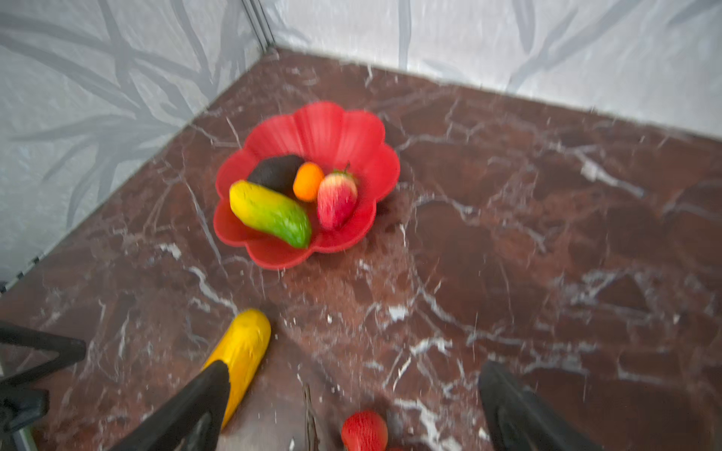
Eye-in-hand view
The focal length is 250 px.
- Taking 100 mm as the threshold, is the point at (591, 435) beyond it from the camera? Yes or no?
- Yes
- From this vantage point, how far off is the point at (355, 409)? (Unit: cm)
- 25.0 cm
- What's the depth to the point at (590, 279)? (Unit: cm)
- 26.4 cm
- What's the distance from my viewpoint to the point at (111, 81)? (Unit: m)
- 0.484 m
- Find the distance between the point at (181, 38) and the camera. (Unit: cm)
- 54.1 cm
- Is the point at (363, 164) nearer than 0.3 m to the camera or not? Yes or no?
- No
